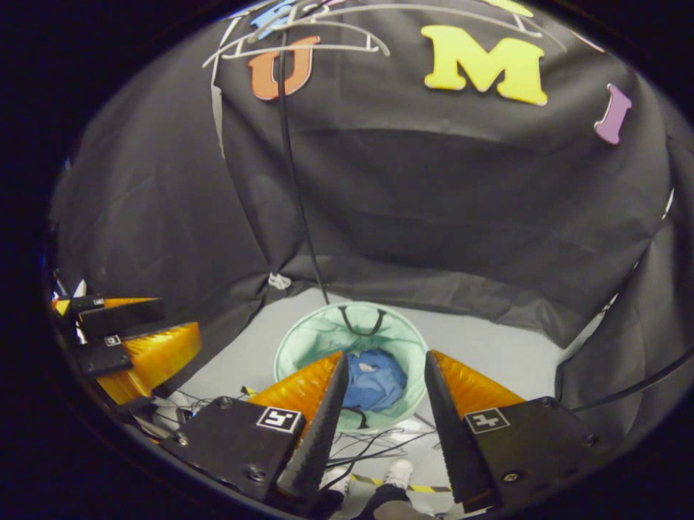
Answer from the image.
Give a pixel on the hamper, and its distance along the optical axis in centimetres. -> column 306, row 339, 62.4 cm
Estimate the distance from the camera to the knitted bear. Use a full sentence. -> I can't tell, because I don't see any knitted bear.
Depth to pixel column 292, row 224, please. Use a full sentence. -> From the lens, pixel column 292, row 224 is about 101.8 cm away.
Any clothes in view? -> Yes
